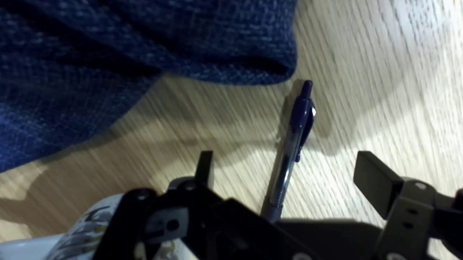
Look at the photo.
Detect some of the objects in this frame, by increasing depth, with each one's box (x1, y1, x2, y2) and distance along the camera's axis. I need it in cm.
1. dark blue cloth: [0, 0, 296, 172]; 10.5 cm
2. white ceramic mug: [0, 194, 195, 260]; 13.1 cm
3. blue pen: [261, 81, 316, 223]; 16.2 cm

